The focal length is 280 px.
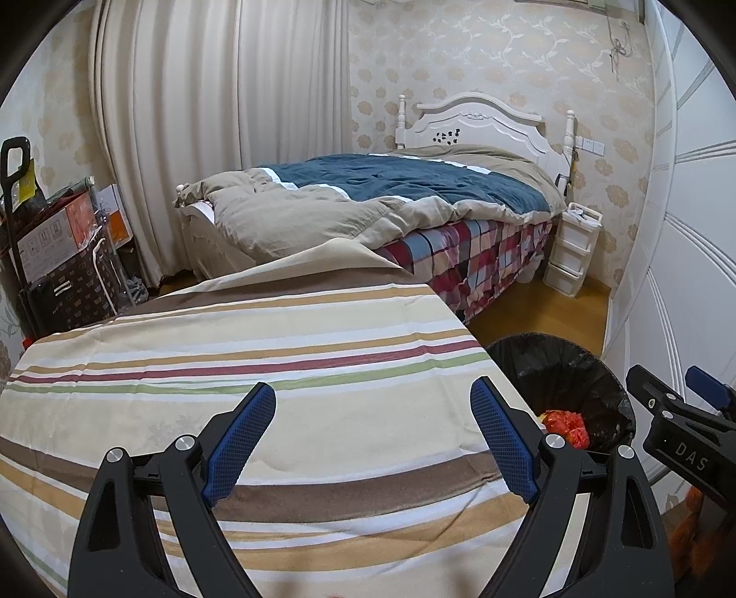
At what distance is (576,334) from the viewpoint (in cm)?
124.3

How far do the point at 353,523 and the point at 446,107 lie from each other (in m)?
2.581

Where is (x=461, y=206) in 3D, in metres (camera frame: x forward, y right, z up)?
(0.661, 0.234, 0.261)

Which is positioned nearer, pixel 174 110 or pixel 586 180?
pixel 174 110

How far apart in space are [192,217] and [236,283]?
1179 millimetres

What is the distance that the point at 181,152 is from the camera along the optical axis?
1.294 metres

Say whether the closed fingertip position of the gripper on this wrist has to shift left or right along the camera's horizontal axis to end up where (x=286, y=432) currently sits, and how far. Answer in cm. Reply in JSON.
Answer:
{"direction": "left", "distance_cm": 6.4}

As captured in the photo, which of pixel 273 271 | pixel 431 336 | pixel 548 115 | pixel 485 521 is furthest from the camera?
pixel 548 115

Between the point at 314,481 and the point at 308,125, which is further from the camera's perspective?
the point at 308,125

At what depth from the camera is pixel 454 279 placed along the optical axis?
28.75 inches

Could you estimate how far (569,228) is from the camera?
1.388 meters

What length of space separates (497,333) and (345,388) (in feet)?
3.980

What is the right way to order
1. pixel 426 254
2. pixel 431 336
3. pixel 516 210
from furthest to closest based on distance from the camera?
pixel 516 210
pixel 426 254
pixel 431 336

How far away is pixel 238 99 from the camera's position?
1.335 m

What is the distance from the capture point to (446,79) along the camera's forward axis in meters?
1.747

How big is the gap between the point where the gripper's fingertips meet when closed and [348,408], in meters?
0.102

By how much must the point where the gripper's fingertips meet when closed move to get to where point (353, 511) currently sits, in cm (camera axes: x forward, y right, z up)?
(1.9, -1.0, -9.7)

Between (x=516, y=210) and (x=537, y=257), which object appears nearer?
(x=516, y=210)

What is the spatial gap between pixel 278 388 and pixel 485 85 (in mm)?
2462

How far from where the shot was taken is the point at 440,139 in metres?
2.034

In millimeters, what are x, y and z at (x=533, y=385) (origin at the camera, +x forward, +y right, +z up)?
(393, 267, -124)

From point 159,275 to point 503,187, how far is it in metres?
2.064

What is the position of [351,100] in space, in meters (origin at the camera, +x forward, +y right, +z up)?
(2.040, -0.163, 1.879)

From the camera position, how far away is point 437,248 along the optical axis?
24.51 inches

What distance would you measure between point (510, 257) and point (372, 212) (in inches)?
31.17

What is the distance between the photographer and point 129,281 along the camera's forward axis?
1.238 meters

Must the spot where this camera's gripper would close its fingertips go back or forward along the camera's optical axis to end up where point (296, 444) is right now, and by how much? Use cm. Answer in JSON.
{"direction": "forward", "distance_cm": 6.0}
